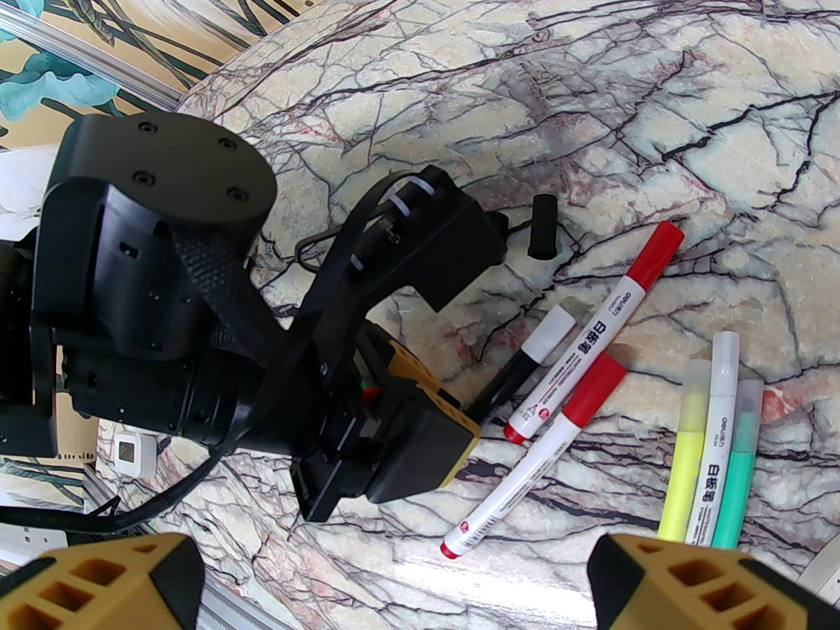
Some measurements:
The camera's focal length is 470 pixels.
With y measured upward from the image's bottom edge, is the y of the red cap @ (657, 251) greater than the y of the green marker @ (750, 394)?
a: yes
b: no
Answer: a
In a top-to-bottom list of what's in the photo, would the green marker @ (750, 394) be placed ahead of the red cap @ (657, 251)?
a: yes
b: no
Answer: b
